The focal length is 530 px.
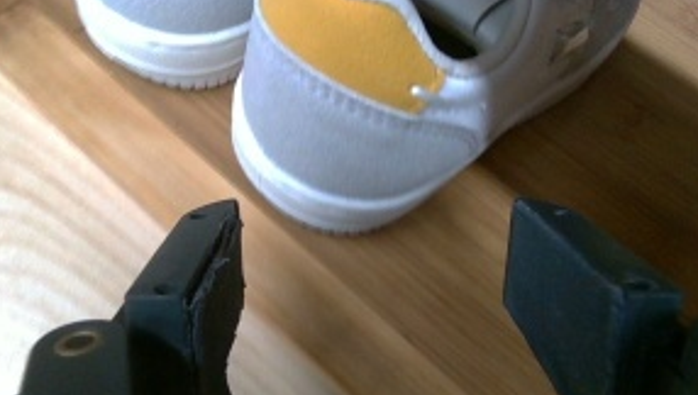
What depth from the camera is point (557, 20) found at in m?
0.123

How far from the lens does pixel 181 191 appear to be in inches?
5.80

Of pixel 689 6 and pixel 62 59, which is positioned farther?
pixel 689 6

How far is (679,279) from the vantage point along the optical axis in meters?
0.162

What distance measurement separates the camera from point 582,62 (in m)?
0.157

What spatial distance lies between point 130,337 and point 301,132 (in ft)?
0.210

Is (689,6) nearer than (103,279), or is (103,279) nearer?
(103,279)

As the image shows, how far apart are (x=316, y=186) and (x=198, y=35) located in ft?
0.176

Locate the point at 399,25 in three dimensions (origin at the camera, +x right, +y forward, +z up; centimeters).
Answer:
(0.9, 10.1, 3.3)

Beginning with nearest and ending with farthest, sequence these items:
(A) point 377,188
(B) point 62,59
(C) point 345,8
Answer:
1. (C) point 345,8
2. (A) point 377,188
3. (B) point 62,59

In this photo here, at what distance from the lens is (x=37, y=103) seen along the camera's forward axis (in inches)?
5.97

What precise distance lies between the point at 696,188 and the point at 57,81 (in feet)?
0.674

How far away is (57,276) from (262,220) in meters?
0.055

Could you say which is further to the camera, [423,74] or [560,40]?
[560,40]

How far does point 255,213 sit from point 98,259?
0.140 feet

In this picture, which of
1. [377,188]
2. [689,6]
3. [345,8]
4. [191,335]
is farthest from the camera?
[689,6]

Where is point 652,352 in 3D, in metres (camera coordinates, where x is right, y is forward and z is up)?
(0.040, 0.071, -0.021)

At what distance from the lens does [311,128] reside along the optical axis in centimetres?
11.7

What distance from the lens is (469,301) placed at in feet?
0.486

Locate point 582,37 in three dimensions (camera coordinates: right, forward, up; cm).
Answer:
(6.1, 14.1, 4.2)

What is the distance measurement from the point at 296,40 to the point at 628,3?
113 millimetres

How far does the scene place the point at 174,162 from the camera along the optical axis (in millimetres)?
151

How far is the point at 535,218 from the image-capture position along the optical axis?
0.296ft
